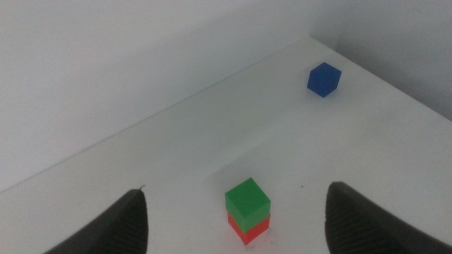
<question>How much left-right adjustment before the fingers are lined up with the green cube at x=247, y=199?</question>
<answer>2.9 centimetres to the right</answer>
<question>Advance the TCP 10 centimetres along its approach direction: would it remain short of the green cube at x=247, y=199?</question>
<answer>yes</answer>
